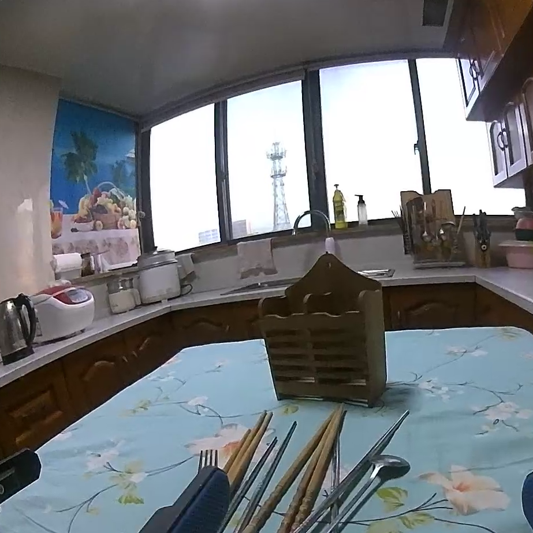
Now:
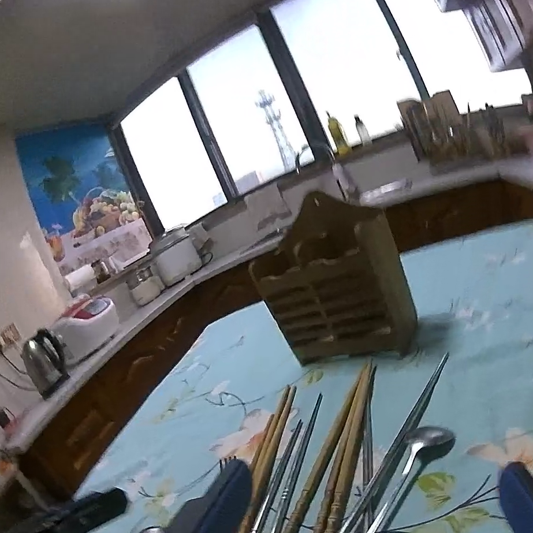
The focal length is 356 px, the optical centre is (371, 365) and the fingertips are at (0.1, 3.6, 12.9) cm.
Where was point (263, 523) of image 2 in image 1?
[236, 507]
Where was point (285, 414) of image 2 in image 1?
[261, 431]
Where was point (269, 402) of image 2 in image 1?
[246, 420]
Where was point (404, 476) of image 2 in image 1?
[366, 486]
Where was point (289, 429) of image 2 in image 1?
[265, 443]
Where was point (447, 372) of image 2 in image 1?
[406, 423]
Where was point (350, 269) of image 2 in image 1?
[344, 327]
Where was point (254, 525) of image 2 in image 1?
[227, 507]
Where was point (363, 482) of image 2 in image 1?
[330, 487]
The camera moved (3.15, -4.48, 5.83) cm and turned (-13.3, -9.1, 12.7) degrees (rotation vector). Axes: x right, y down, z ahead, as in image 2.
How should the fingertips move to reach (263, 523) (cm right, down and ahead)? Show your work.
Match in image 1: (236, 507)
Lens distortion: large, but it mostly cancels out here
Corrected for the turn = (236, 507) rotated by (13.3, 9.1, -12.7) degrees = (326, 432)
Parallax in y = 432 - 523 = -91 px
Pixels from centre = 432 - 365 = 67 px
Depth = (focal length · move down - pixels from centre · move ahead) / parallax = (356 · (-4.48) - 67 · 5.83) / (-91) = (-1594.88 - 390.61) / (-91) = -1985.49 / (-91) = 21.8 cm
Right of the camera ≈ -7.4 cm
Down from the camera ≈ 10.8 cm
From the fingertips = (right, down, depth) - fingertips = (-7.4, 10.8, 21.8) - (0.1, 3.6, 12.9) = (-7.5, 7.2, 8.9) cm
Between the fingers? no
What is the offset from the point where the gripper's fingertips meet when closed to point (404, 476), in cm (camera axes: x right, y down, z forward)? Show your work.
Match in image 1: (366, 486)
Lens distortion: small
Corrected for the turn = (366, 486) rotated by (13.3, 9.1, -12.7) degrees = (439, 393)
Parallax in y = 393 - 476 = -83 px
Pixels from centre = 393 - 365 = 28 px
Depth = (focal length · move down - pixels from centre · move ahead) / parallax = (356 · (-4.48) - 28 · 5.83) / (-83) = (-1594.88 - 163.24) / (-83) = -1758.12 / (-83) = 21.2 cm
Right of the camera ≈ 2.0 cm
Down from the camera ≈ 6.8 cm
From the fingertips = (right, down, depth) - fingertips = (2.0, 6.8, 21.2) - (0.1, 3.6, 12.9) = (1.9, 3.2, 8.3) cm
Between the fingers? no
